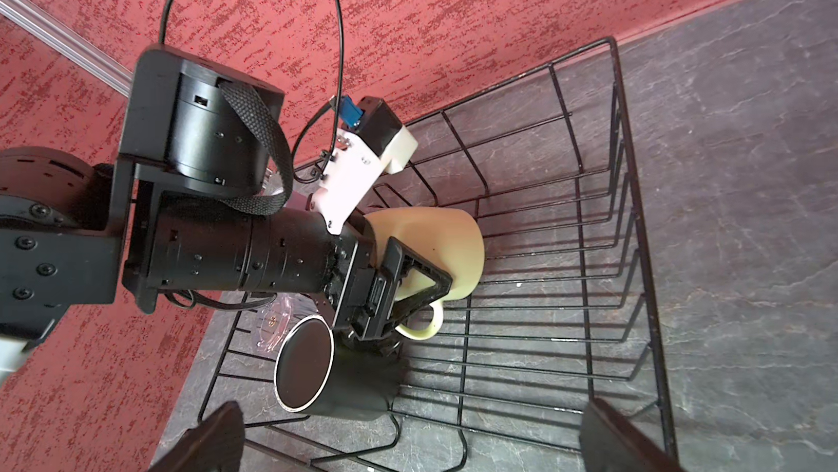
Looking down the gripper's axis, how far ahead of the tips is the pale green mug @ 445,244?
189 mm
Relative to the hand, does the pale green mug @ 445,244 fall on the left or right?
Right
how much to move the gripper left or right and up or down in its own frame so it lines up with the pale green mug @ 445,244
Right: 30 mm / down: 53 mm
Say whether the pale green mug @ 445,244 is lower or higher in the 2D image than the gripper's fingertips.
Higher
